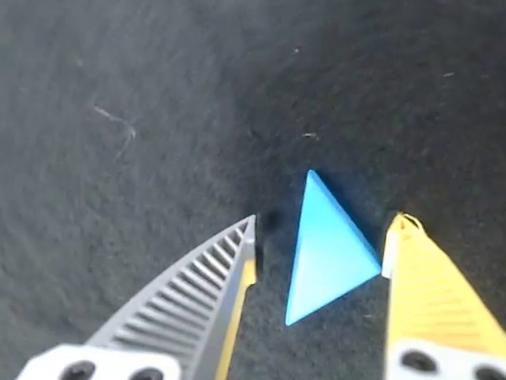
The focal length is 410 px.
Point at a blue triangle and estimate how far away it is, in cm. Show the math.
Pixel: (336, 260)
Edge pixels: (296, 247), (376, 259)
Span in the image = sqrt((376 - 296)^2 + (259 - 247)^2) = 81 px
Real span ≈ 2.1 cm
Depth = focal length * real span / span in the image = 410 * 2.1 / 81 = 10.6 cm
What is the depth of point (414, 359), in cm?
7.4
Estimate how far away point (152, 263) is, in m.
0.118
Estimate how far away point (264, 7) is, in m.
0.093
